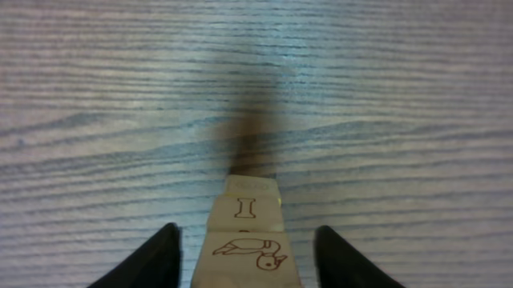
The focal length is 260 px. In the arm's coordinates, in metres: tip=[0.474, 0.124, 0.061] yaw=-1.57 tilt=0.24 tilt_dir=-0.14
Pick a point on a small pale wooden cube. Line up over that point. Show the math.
Small pale wooden cube: pixel (239, 214)
Going straight down, the gripper lands at: (253, 238)
Gap right in the picture ≈ -0.006 m
Gap up in the picture ≈ 0.003 m
Picture right, in the arm's axes = (cos(yaw), sin(yaw)) = (cos(-1.57), sin(-1.57)) = (0.001, -1.000)
Picture up, in the arm's axes = (-sin(yaw), cos(yaw)) = (1.000, 0.001)
Move = gap right * picture right + gap up * picture up = -0.006 * (0.001, -1.000) + 0.003 * (1.000, 0.001) = (0.003, 0.006) m
Goal = tip + move = (0.474, 0.124) + (0.003, 0.006) = (0.477, 0.130) m
Length of the move = sqrt(0.003^2 + 0.006^2) = 0.007 m
Lined up before moving (within 0.02 m)? 0.007 < 0.02, so yes
